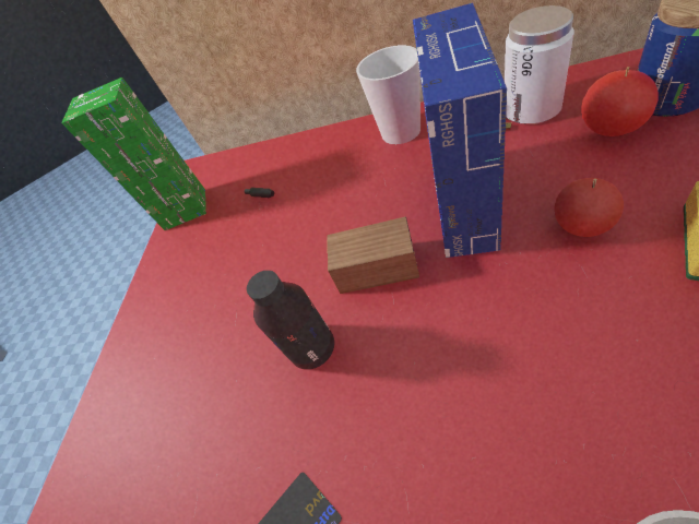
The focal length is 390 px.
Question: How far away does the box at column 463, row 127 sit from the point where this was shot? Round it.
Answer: 13 inches.

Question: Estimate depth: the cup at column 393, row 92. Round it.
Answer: 21 inches.

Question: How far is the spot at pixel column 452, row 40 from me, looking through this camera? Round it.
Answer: 14 inches.

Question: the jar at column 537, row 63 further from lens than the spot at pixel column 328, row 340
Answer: Yes.

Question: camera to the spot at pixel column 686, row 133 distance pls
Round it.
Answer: 19 inches.

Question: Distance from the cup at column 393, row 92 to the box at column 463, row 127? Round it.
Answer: 10 inches.

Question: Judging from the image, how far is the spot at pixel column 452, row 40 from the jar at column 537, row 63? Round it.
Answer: 8 inches.

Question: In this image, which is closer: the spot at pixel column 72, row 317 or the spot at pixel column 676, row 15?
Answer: The spot at pixel column 676, row 15.

